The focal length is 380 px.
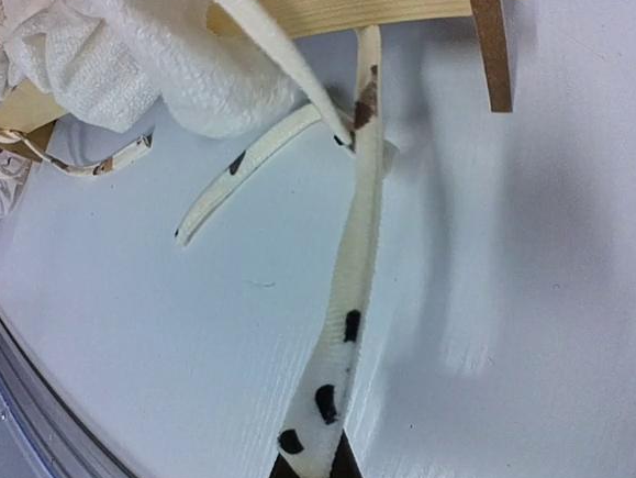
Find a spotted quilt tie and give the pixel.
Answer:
(357,258)

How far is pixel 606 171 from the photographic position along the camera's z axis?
11.7 centimetres

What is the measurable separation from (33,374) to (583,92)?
459mm

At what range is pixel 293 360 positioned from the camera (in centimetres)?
16.2

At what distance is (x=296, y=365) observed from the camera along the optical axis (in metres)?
0.161

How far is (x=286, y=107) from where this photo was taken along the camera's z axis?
0.189m

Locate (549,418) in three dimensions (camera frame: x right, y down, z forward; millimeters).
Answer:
(85, 65, 109)

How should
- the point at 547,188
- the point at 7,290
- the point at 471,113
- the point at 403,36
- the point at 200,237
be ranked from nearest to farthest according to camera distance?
the point at 547,188
the point at 471,113
the point at 403,36
the point at 200,237
the point at 7,290

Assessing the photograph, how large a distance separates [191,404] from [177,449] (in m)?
0.032

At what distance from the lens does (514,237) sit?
131 millimetres

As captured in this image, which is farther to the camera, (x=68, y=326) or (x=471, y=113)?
(x=68, y=326)

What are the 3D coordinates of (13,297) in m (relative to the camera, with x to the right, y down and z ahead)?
(-0.359, 0.066, 0.341)

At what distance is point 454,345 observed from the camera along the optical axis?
13.3cm

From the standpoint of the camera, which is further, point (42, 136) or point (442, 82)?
point (42, 136)

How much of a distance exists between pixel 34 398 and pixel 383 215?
0.343 m

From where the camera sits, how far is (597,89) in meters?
0.123

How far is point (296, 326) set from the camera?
6.51 inches

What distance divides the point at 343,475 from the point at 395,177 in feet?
0.401
